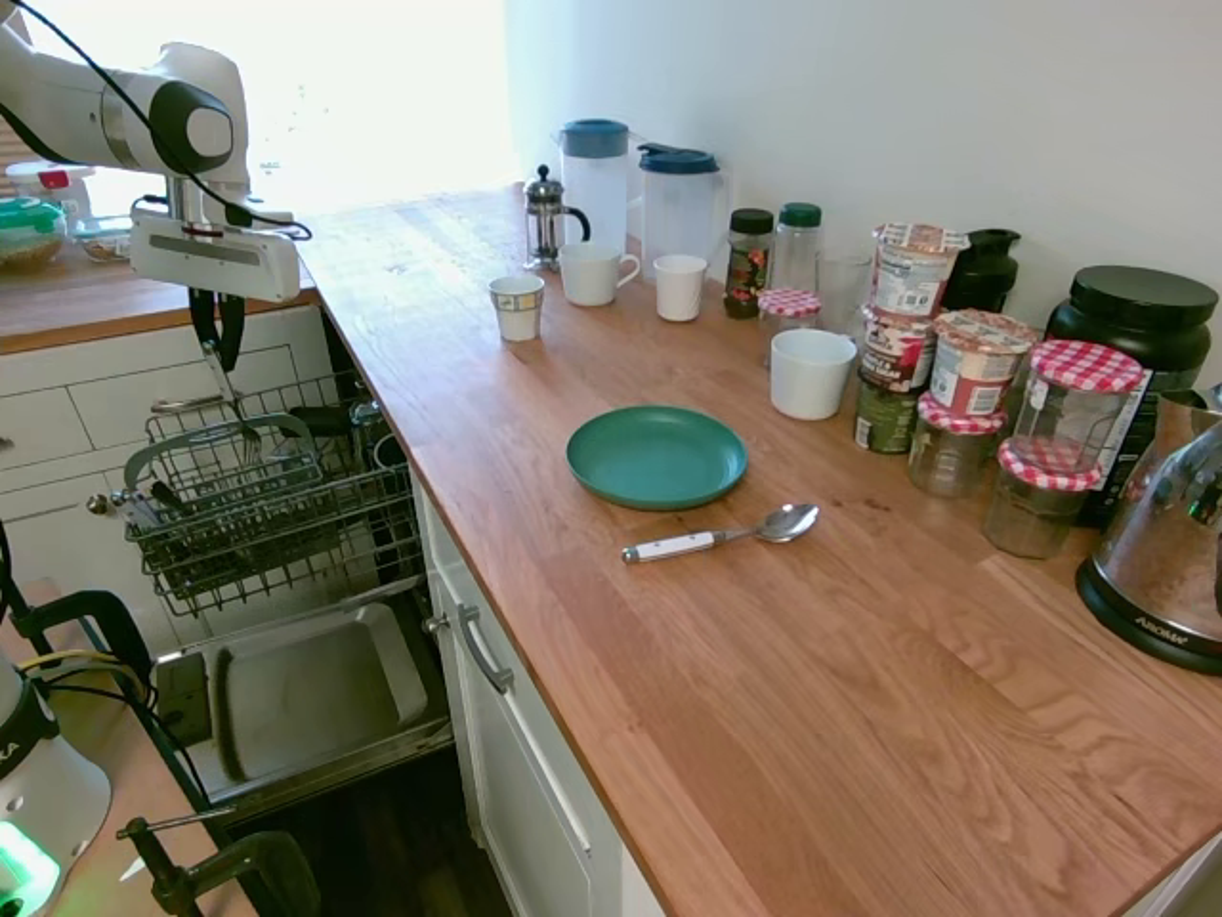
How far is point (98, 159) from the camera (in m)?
0.73
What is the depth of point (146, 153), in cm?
71.0
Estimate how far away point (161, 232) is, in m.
0.85
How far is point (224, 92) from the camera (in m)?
0.78
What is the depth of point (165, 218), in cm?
85.1
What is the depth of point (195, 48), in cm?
76.2
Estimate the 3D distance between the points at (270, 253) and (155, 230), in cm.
15.1
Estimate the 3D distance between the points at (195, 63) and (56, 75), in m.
0.12
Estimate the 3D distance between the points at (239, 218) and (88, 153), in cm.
14.0
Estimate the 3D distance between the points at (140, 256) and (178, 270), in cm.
5.1
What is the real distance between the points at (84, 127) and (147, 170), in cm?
5.9
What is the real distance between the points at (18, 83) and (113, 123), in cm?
7.7
